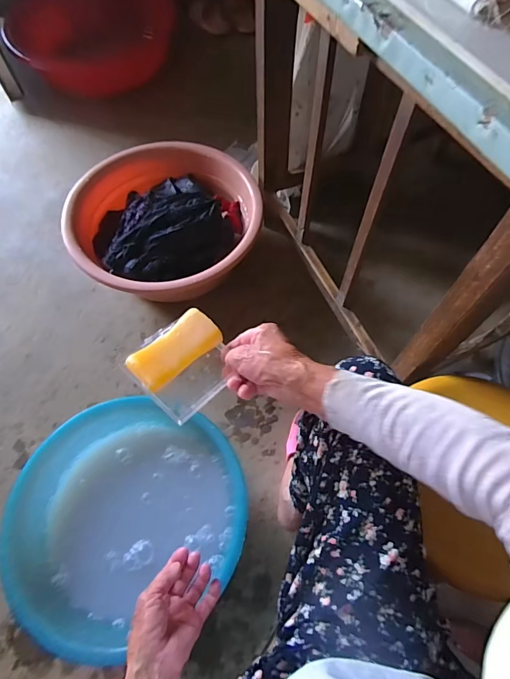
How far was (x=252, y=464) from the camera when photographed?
2.707ft

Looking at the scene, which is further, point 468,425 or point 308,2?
point 308,2

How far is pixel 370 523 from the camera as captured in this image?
1.331 feet

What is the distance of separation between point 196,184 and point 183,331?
2.268 feet

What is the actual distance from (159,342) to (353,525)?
28.9 cm

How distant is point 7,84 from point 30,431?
1.083m

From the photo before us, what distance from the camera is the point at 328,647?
0.401 m

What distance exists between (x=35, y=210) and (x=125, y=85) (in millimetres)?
646

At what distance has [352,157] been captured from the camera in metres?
1.014

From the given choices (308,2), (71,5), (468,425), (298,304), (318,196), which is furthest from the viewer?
(71,5)

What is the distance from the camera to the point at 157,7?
4.587 ft

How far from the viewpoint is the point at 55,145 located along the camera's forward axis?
1.305 meters

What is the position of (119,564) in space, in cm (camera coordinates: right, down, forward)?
(-23.3, 38.8, 69.4)

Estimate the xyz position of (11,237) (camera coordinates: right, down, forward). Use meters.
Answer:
(-0.631, -0.267, 1.048)

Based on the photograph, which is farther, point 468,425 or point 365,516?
point 365,516

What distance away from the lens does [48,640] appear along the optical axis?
0.633 m

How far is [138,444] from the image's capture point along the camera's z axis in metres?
0.782

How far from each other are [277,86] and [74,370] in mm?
748

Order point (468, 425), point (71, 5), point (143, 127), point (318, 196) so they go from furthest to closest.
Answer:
1. point (143, 127)
2. point (71, 5)
3. point (318, 196)
4. point (468, 425)

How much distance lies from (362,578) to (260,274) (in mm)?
700

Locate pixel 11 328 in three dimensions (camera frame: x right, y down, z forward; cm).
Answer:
(-58.8, -2.7, 97.7)

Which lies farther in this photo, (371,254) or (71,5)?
(71,5)

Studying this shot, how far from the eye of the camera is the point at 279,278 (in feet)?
3.173
